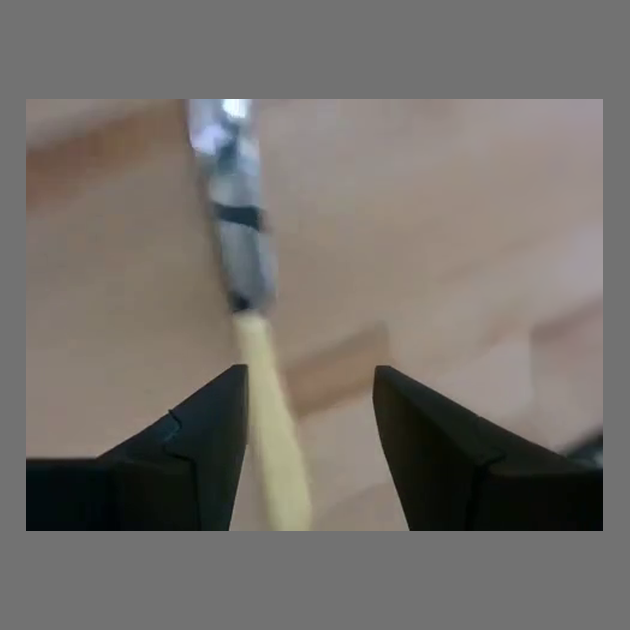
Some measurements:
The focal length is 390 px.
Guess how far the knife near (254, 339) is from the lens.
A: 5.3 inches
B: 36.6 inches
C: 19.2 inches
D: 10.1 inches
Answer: A
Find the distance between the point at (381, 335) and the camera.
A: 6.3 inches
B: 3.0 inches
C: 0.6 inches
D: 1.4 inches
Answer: A
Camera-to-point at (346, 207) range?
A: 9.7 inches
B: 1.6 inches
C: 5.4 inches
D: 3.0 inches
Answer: C
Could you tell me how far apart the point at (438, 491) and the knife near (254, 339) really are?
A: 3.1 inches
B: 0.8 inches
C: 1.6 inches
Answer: A
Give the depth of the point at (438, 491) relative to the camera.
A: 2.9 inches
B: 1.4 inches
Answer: A
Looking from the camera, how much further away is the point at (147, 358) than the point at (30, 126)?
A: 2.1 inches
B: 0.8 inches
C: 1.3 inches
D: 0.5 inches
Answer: C
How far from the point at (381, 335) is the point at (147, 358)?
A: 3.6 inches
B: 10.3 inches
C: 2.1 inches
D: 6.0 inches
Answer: A
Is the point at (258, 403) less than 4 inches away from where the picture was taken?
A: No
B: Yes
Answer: A
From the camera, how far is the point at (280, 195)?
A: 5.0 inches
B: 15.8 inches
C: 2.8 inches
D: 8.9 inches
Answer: A
